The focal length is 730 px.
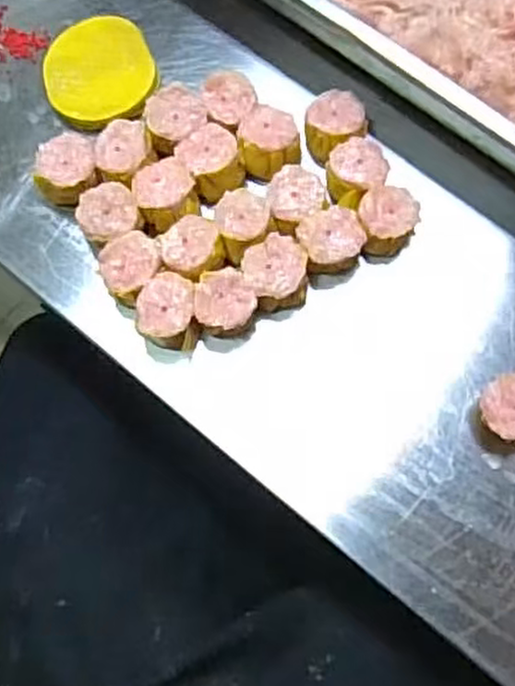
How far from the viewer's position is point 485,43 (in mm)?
428

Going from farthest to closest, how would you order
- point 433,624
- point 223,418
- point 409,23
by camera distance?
point 223,418 > point 409,23 > point 433,624

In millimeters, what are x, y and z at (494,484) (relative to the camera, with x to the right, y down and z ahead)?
(130, 77, 414)

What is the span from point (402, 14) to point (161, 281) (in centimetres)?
22.4

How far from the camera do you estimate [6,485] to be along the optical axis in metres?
0.528

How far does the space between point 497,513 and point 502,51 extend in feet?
0.877

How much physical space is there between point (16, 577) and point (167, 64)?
14.22 inches

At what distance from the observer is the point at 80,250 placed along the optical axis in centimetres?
46.1

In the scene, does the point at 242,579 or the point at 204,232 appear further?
the point at 242,579

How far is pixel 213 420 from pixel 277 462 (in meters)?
0.059

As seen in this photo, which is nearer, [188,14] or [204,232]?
[204,232]

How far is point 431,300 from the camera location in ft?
1.962

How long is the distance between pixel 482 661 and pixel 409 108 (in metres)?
0.324

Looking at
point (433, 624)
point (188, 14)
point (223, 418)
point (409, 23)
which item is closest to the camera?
point (433, 624)

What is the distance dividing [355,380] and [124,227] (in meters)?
0.254

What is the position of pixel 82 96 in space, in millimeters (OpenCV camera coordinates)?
(-118, -166, 472)

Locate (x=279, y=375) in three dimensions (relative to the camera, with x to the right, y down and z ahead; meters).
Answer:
(0.017, 0.025, 0.591)

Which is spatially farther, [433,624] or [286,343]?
[286,343]

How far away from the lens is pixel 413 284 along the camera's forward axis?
23.61 inches

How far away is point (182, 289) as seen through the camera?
416 millimetres

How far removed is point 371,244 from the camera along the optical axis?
1.409 feet

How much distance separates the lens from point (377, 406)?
1.955 feet

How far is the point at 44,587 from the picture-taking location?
47.7 cm
